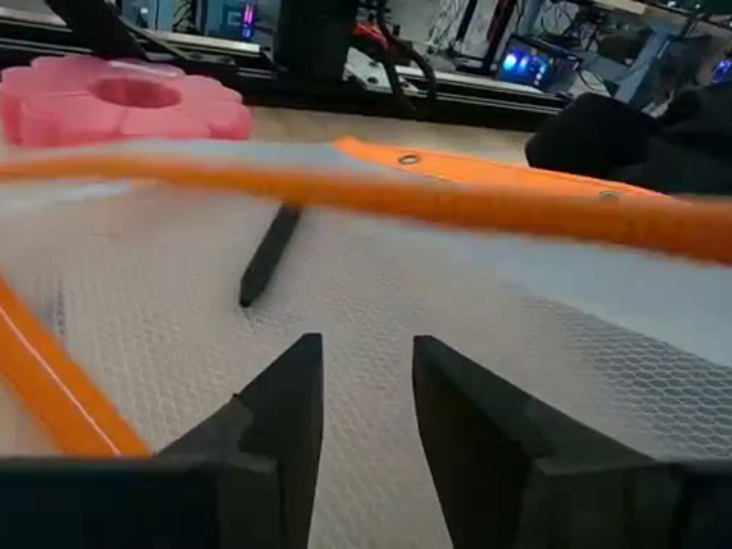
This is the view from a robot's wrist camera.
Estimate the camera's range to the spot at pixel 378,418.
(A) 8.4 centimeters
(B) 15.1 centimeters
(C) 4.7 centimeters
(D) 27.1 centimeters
(B) 15.1 centimeters
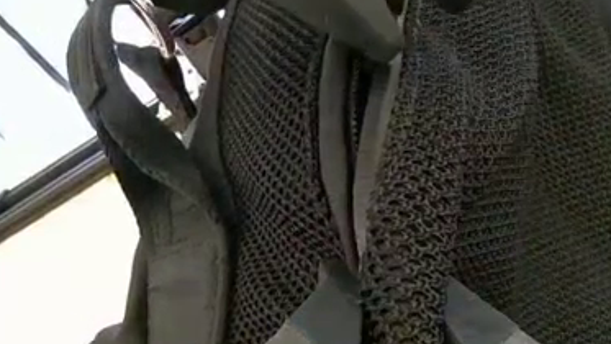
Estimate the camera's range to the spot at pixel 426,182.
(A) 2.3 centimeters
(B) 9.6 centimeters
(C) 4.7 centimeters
(B) 9.6 centimeters
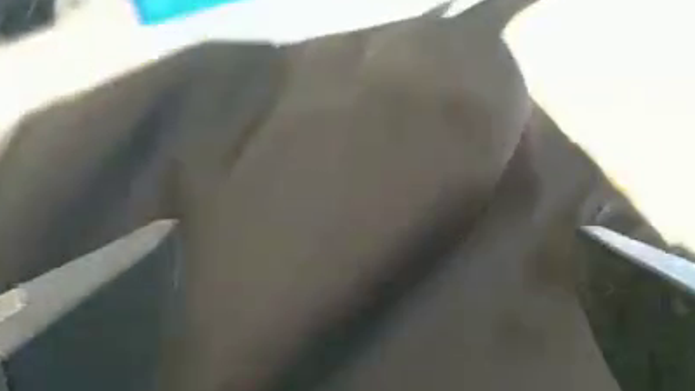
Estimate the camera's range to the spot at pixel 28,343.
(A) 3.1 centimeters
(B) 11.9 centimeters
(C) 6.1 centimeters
(C) 6.1 centimeters
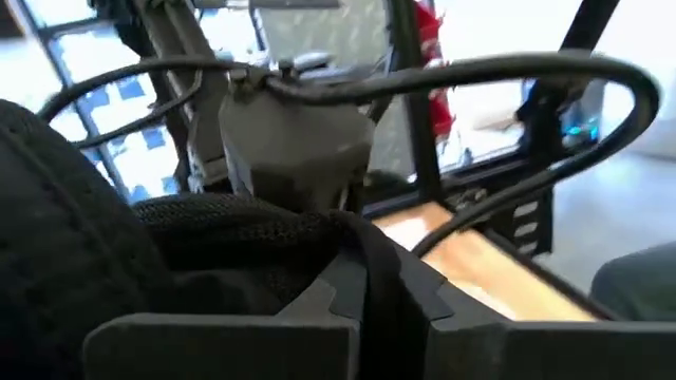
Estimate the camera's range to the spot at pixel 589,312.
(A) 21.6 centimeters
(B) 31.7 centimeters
(B) 31.7 centimeters
